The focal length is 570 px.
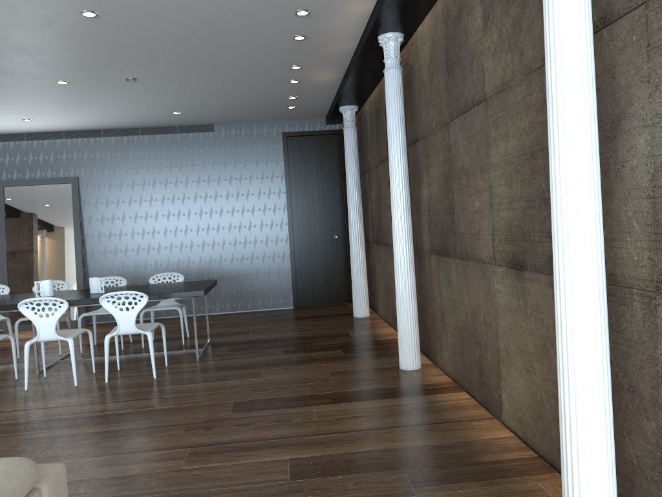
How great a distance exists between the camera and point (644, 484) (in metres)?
2.16

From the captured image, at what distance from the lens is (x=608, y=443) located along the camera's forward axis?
6.73 ft

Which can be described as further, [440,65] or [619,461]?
[440,65]

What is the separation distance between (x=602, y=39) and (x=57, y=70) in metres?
5.19

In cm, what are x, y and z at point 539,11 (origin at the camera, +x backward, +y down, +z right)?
(-273, -113, 99)

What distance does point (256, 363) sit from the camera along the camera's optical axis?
5.62m

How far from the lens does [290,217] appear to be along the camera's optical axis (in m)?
9.16

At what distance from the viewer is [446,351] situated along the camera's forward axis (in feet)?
15.4

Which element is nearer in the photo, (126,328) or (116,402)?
(116,402)

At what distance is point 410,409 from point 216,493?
1571 millimetres

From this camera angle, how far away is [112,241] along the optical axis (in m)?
8.93

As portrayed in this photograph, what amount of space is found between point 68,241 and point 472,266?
694cm

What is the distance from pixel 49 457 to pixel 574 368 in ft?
10.2

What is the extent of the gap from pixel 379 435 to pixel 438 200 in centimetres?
198

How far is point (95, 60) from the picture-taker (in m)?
5.42

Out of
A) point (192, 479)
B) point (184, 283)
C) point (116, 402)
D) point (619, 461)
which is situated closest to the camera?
point (619, 461)

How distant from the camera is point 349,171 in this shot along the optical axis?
7.86 meters

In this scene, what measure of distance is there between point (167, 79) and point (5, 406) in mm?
3605

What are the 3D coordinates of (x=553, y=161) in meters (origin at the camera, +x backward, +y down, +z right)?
(-2.07, -0.31, 0.80)

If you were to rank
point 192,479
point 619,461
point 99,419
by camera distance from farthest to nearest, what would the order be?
point 99,419
point 192,479
point 619,461

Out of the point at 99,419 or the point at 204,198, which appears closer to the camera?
the point at 99,419

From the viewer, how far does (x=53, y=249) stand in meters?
8.74

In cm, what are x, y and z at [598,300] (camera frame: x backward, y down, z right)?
(-202, 18, 94)
